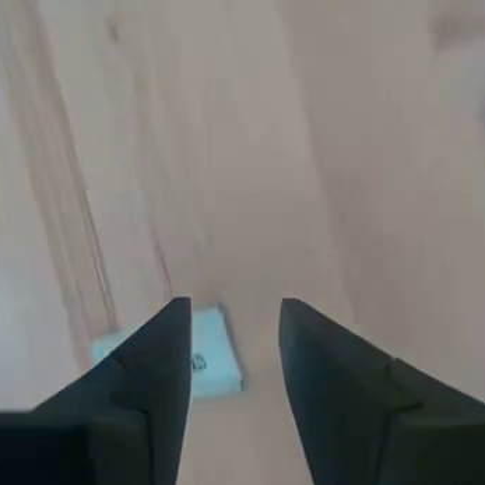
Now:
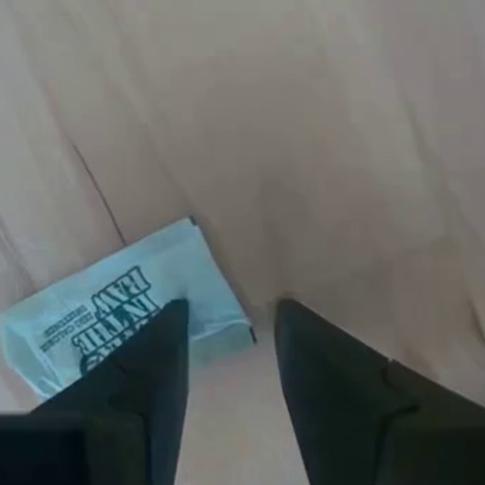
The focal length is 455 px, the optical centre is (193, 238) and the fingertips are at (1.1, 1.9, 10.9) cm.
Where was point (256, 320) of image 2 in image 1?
[246, 376]
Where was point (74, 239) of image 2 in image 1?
[147, 304]
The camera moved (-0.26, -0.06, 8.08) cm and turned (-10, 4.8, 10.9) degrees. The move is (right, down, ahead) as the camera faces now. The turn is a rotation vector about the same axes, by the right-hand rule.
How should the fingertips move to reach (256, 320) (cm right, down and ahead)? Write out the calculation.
Same point in image 1: (246, 376)
Lens distortion: small
Without the rotation = (246, 376) rotated by (10, -4.8, -10.9) degrees = (223, 284)
Parallax in y = 284 - 320 = -36 px
Pixels from centre = 284 - 238 = 46 px
Depth = (focal length * move down - pixels from centre * move ahead) / parallax = (455 * (-0.06) - 46 * 8.08) / (-36) = (-27.3 - 371.68) / (-36) = -398.98 / (-36) = 11.1 cm
Right of the camera = (x - centre x) * depth / focal length = (256 - 193) * 11.1 / 455 = 1.5 cm
Down from the camera = (y - centre y) * depth / focal length = (320 - 238) * 11.1 / 455 = 2.0 cm
Offset = (right, down, depth) - fingertips = (1.5, 2.0, 11.1) - (1.1, 1.9, 10.9) = (0.4, 0.1, 0.2) cm
Between the fingers? yes
